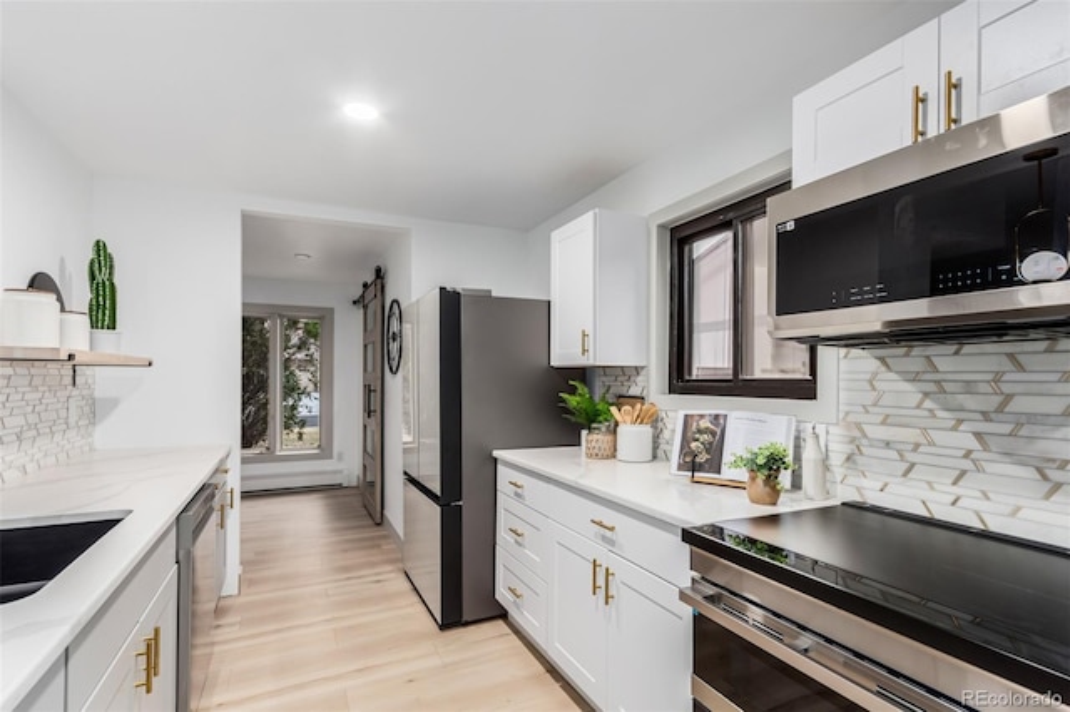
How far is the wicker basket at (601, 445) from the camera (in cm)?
268.0
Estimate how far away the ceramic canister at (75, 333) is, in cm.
225.2
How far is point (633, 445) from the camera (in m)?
2.572
